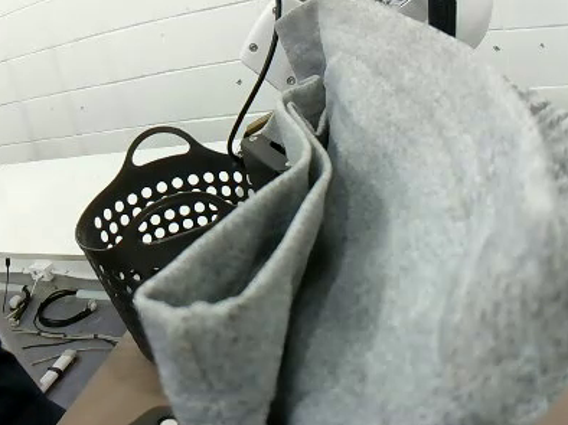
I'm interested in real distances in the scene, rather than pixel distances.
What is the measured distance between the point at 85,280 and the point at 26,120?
0.782m

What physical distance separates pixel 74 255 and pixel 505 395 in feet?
3.108

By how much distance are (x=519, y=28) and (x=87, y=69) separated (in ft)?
5.185

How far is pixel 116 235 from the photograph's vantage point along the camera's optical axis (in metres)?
0.614

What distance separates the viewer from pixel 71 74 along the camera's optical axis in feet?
6.182

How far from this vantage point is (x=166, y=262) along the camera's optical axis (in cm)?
48.1

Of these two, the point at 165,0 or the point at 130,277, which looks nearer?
the point at 130,277

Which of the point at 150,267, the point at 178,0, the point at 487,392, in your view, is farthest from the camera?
the point at 178,0

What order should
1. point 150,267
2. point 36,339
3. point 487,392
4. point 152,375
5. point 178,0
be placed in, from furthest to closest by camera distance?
1. point 36,339
2. point 178,0
3. point 152,375
4. point 150,267
5. point 487,392

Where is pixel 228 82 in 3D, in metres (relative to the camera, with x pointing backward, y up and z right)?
(-1.766, 0.451, -0.188)

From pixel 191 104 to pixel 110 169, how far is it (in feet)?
2.064

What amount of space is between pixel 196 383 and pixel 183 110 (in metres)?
1.848

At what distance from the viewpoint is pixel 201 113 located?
6.015 ft

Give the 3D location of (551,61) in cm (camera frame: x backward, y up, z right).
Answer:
(-154.3, 48.7, 91.0)

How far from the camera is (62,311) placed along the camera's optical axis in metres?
2.227

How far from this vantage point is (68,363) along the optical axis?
1.887 meters

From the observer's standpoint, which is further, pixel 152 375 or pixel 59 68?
pixel 59 68

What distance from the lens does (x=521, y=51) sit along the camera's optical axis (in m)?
1.559

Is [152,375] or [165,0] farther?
[165,0]

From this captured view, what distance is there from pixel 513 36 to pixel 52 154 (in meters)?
1.870

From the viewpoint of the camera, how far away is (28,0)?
1.776 metres

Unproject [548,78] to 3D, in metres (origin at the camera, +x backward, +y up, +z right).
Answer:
(-1.572, 0.434, 0.906)

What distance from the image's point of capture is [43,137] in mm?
2046
